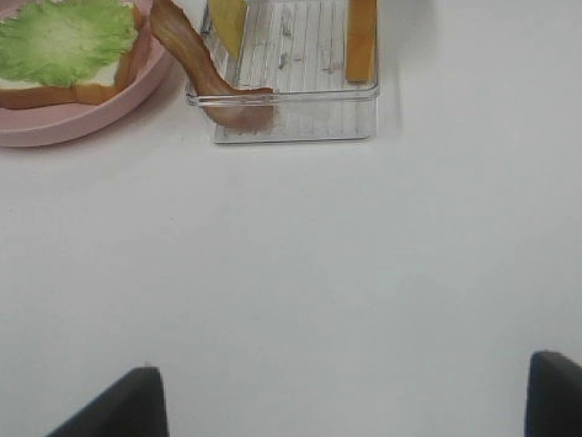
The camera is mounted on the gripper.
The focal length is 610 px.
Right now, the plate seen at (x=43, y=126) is 15.3 inches from the gripper tips.
